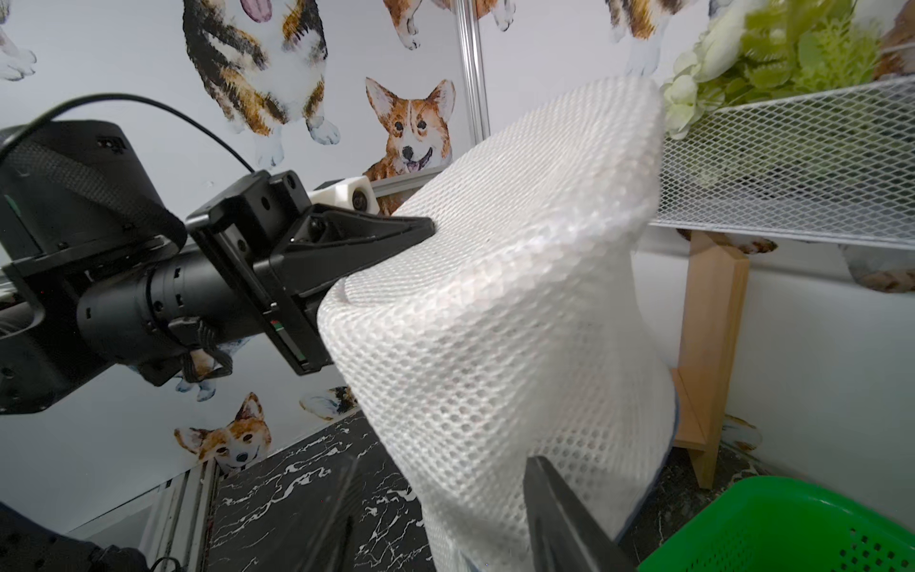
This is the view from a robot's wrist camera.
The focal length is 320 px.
fingertip line-up move for the green perforated plastic basket at pixel (777,525) ... 34 cm right, 26 cm down
jaw tips to the green perforated plastic basket at pixel (777,525) forward along the gripper's axis ... 13 cm
